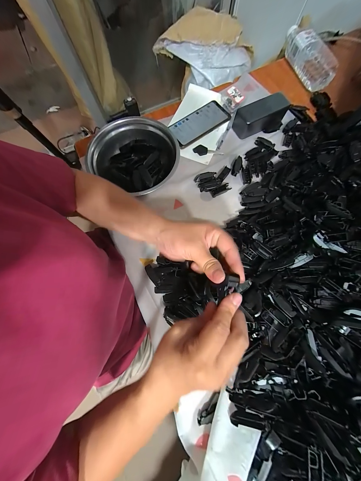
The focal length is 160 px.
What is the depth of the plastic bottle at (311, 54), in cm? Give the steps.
Edges: (290, 27), (328, 84)
Physical size: about 19.5 cm
Size in pixels = sqrt((328 - 290)^2 + (84 - 27)^2) = 69 px
Depth = focal length * physical size / size in pixels = 160 * 19.5 / 69 = 45.2 cm
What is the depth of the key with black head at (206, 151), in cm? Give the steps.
Edges: (197, 145), (223, 155)
Physical size: about 7.1 cm
Size in pixels = sqrt((223 - 197)^2 + (155 - 145)^2) = 28 px
Depth = focal length * physical size / size in pixels = 160 * 7.1 / 28 = 40.6 cm
